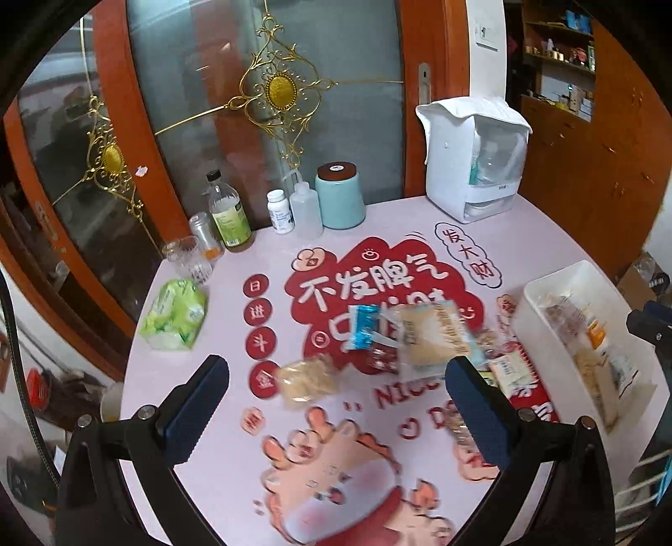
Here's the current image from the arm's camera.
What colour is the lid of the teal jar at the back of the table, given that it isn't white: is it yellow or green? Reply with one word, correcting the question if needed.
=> Brown
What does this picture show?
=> A robot's open gripper jaws are over a pale pink table with a cartoon-printed cover, holding packaged items, bottles, a jar and a white bin, in front of glass-paned wooden doors.
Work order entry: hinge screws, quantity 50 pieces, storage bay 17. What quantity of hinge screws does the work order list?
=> 50 pieces
delta depth the surface at 145,150 vs the surface at 318,413? Answer in a sentence.
=> I'd say 0.087 m.
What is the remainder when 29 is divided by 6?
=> The remainder is 5
Camera-to-point at 433,335 range? Tell me briefly.
=> Roughly 0.335 m.
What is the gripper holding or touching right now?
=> Nothing; its jaws are empty
Which is nearer in depth, the surface at 515,120 or the point at 306,380? Tell me briefly.
=> the point at 306,380
